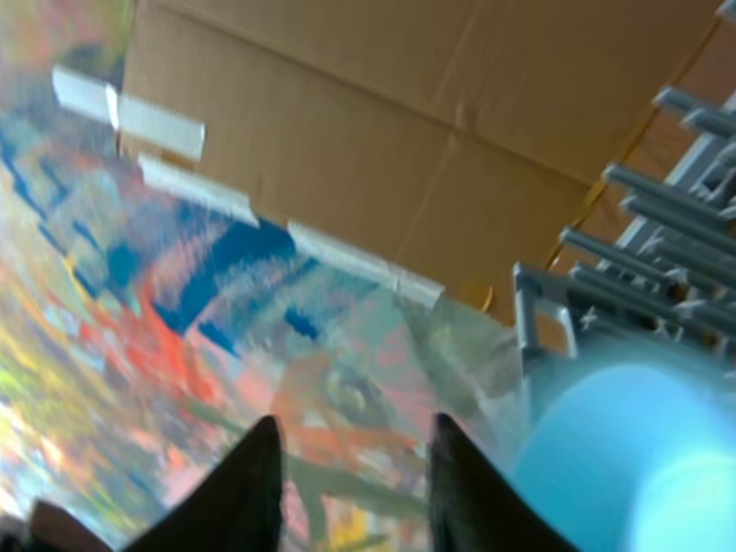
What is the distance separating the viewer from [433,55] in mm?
552

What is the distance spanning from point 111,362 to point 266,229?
0.444 m

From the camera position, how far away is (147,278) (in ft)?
2.595

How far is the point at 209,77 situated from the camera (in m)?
0.610

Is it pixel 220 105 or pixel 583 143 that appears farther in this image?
pixel 220 105

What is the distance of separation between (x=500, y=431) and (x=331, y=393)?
27.8 centimetres

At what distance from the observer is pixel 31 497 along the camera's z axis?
1.172 meters

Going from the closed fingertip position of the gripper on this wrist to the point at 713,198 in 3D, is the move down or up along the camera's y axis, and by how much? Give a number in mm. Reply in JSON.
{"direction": "up", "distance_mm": 85}

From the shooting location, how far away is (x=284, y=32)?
568 mm

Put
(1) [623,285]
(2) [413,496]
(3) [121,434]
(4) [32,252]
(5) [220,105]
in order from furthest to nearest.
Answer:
(3) [121,434] → (2) [413,496] → (4) [32,252] → (5) [220,105] → (1) [623,285]

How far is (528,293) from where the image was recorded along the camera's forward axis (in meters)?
0.381

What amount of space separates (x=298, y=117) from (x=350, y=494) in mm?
698

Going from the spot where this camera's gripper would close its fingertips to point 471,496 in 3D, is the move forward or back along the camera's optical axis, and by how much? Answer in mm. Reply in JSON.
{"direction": "back", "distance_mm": 30}

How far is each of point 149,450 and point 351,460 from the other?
0.430 m

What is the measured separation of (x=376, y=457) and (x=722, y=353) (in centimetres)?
68.3

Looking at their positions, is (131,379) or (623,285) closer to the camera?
(623,285)

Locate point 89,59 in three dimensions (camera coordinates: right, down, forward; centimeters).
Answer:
(-36.8, -28.7, 63.8)

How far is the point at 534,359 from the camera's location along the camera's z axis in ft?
1.067

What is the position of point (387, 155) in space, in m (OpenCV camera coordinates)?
(0.023, -0.149, 0.615)

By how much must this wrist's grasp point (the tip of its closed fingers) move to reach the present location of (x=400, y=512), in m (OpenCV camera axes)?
(0.065, 0.412, 0.844)

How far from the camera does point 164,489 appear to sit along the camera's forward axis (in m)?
1.054

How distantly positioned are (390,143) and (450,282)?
0.677ft

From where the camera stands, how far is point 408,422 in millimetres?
828

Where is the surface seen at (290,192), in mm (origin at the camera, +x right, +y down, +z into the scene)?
(-104, -112, 664)

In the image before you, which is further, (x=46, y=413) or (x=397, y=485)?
(x=46, y=413)

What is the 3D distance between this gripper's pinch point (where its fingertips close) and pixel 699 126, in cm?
31.8

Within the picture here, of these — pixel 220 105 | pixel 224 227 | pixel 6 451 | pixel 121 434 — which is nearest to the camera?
pixel 220 105
